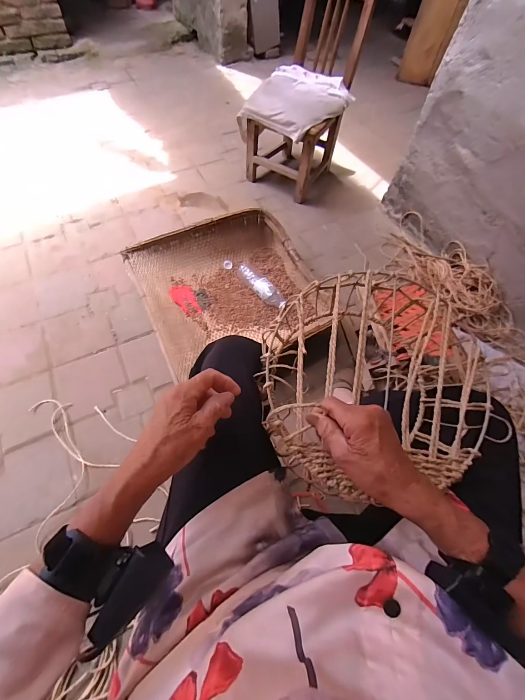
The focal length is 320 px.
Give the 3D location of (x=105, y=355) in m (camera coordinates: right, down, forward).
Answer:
(-0.504, 0.015, 0.982)

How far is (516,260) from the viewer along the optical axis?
1117 mm

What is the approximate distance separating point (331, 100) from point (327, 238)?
515 mm

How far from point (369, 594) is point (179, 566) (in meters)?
0.186

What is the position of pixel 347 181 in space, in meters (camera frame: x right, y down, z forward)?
(0.411, -0.841, 1.598)

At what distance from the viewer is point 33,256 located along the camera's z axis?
120.3 centimetres

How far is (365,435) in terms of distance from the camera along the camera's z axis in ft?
1.036

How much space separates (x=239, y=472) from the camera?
0.467 meters

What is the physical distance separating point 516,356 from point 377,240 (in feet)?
2.216

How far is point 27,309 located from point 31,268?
254 mm

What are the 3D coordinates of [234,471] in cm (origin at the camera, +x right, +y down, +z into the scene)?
(-4.4, 17.6, 46.4)

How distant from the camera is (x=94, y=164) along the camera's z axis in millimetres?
1579

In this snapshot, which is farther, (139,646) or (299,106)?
(299,106)

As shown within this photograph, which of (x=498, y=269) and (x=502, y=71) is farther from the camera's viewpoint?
(x=498, y=269)

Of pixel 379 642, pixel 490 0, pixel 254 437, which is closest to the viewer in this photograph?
pixel 379 642

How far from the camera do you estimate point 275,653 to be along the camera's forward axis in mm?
222

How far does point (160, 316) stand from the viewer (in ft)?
3.401

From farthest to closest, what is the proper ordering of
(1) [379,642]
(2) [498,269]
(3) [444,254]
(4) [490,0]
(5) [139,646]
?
(3) [444,254]
(2) [498,269]
(4) [490,0]
(5) [139,646]
(1) [379,642]

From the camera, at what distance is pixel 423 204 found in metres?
1.340

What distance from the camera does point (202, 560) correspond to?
32.7cm

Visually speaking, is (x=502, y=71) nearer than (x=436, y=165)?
Yes

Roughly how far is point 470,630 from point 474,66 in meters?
1.385

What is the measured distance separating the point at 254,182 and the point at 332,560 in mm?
1612
